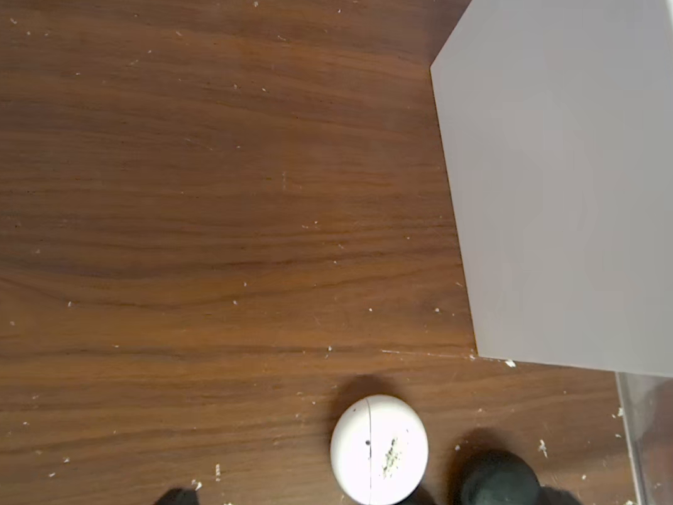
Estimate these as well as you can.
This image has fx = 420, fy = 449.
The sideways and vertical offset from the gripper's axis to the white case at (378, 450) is 1cm to the right and 8cm down.
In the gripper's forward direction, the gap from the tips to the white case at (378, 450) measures 8cm.
